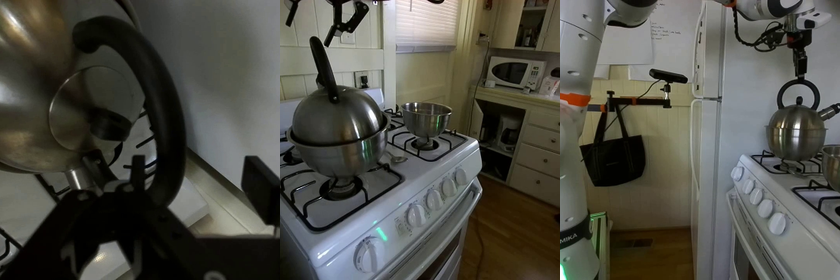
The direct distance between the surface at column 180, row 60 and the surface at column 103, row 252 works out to forty-one centimetres.
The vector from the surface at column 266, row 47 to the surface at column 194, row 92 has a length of twenty centimetres.
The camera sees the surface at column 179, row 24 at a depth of fifty-one centimetres.
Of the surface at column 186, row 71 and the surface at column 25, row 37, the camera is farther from the surface at column 186, row 71.
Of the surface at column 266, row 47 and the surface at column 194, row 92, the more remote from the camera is the surface at column 194, row 92.
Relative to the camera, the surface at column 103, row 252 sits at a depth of fifty-six centimetres.
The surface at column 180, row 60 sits fifty-six centimetres from the camera.
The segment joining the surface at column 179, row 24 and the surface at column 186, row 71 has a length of nine centimetres.
